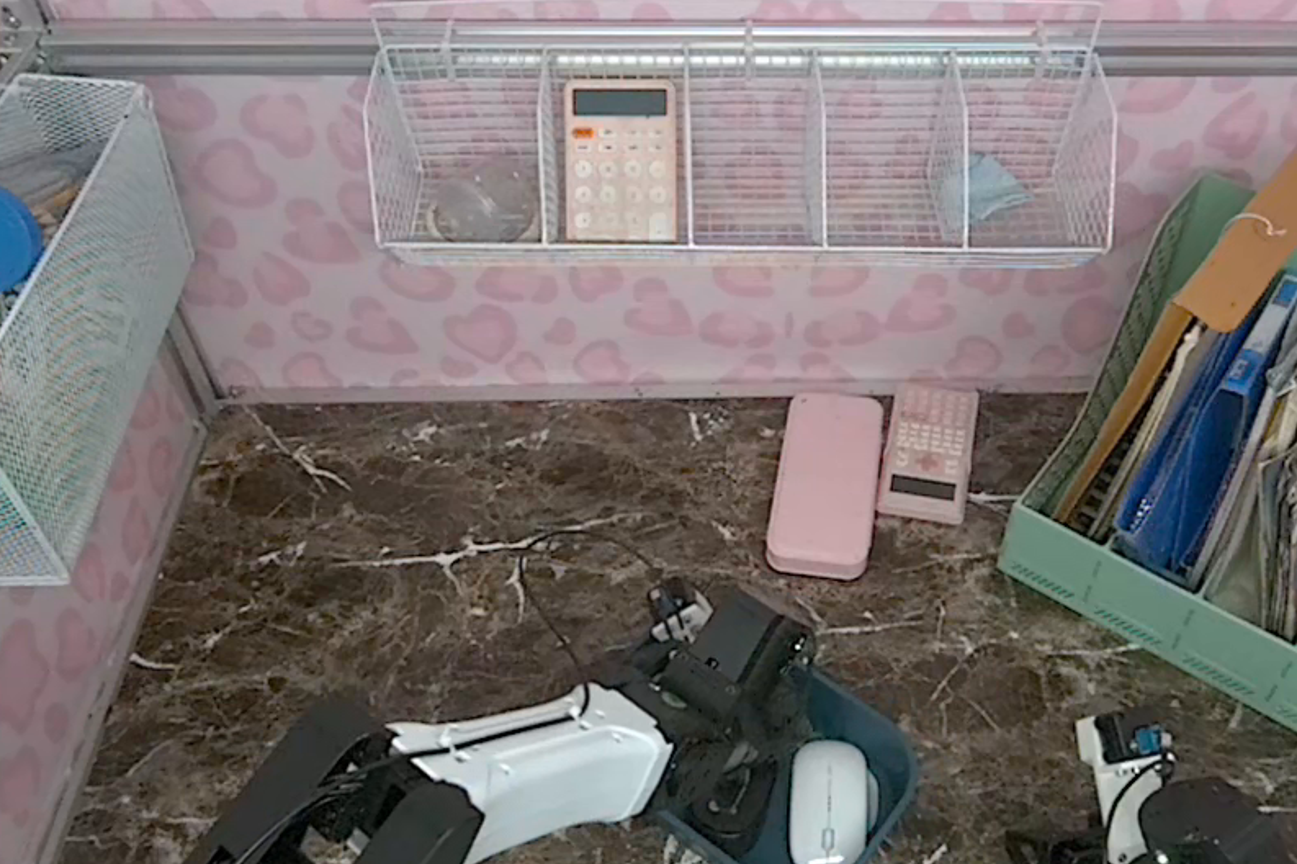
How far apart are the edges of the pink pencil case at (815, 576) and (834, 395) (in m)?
0.193
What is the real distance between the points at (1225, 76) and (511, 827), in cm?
84.4
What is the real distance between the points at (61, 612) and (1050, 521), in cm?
83.6
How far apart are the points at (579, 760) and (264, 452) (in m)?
0.719
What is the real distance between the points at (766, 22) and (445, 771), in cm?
67.8
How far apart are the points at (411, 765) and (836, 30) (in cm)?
69.1
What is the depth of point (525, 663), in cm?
103.7
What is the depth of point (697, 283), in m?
1.180
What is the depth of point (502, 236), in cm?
97.5
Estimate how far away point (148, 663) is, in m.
1.036
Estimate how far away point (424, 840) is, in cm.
49.0
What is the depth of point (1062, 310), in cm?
121.1
